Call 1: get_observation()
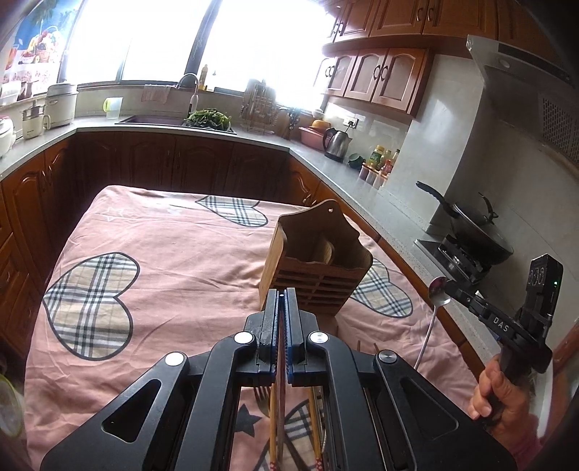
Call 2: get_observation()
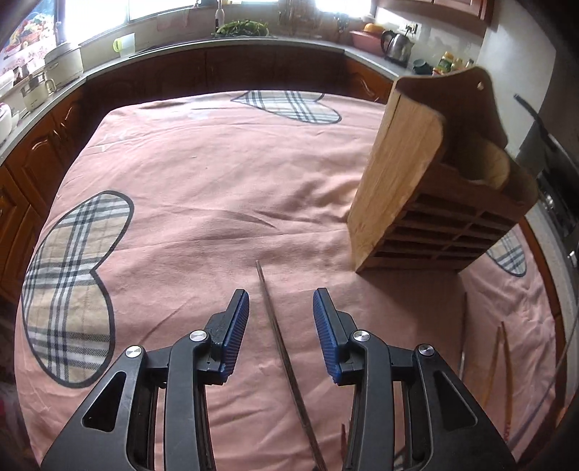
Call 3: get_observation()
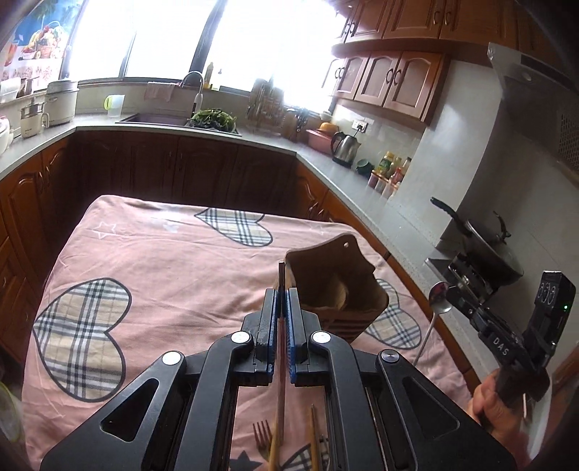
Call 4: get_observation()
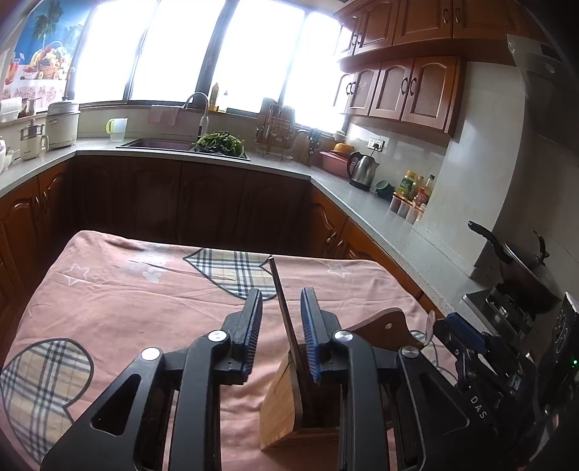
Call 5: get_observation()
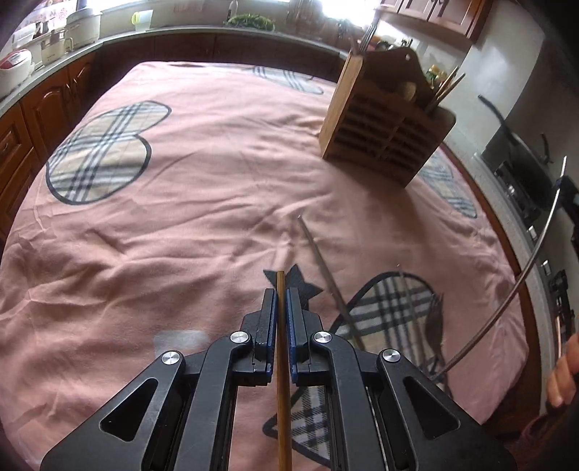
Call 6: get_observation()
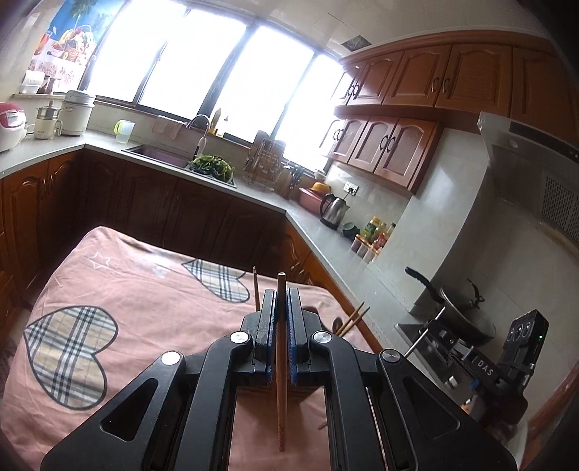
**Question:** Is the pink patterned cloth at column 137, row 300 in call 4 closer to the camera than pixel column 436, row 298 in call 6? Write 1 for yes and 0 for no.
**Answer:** 1

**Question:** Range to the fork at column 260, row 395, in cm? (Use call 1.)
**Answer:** 22.9 centimetres.

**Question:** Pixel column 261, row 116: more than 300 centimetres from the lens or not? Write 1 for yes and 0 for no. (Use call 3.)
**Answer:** 0

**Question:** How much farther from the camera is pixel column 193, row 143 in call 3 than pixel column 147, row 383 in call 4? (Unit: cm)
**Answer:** 107.3 centimetres.

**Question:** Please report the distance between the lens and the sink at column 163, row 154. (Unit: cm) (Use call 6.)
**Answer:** 140.4 centimetres.

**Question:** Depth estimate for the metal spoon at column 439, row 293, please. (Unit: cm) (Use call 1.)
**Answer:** 21.6 centimetres.

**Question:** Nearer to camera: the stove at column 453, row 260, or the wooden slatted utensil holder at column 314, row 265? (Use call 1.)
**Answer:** The wooden slatted utensil holder.

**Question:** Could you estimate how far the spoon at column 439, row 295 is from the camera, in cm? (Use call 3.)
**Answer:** 19.6 centimetres.

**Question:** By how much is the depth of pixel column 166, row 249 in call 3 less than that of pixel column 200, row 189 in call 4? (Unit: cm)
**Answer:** 74.5 centimetres.

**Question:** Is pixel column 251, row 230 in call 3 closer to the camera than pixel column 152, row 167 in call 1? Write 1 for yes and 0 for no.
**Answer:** 1

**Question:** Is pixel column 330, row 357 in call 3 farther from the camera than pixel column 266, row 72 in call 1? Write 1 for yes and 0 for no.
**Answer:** 0

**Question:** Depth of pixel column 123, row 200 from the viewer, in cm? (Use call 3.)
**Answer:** 46.7 centimetres.

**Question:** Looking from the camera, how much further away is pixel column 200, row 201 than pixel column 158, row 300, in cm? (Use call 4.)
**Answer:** 86.8 centimetres.

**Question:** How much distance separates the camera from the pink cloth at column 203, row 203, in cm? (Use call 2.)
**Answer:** 20.3 centimetres.

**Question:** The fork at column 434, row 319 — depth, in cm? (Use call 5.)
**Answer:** 17.4 centimetres.

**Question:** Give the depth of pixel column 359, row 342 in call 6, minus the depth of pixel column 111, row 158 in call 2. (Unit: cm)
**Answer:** 33.3 centimetres.

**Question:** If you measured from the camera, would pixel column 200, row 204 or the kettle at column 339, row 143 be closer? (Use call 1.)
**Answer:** Pixel column 200, row 204.

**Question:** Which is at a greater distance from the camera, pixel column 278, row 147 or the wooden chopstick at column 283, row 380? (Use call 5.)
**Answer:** Pixel column 278, row 147.

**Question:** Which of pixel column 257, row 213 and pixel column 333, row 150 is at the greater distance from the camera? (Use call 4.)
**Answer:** Pixel column 333, row 150.

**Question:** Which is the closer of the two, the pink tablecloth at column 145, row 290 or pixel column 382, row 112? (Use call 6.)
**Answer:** The pink tablecloth at column 145, row 290.

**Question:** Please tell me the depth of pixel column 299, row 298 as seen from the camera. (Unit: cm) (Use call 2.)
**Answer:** 16.1 centimetres.

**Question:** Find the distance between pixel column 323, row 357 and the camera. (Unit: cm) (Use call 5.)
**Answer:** 7.5 centimetres.

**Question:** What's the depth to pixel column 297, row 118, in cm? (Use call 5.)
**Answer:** 31.0 centimetres.

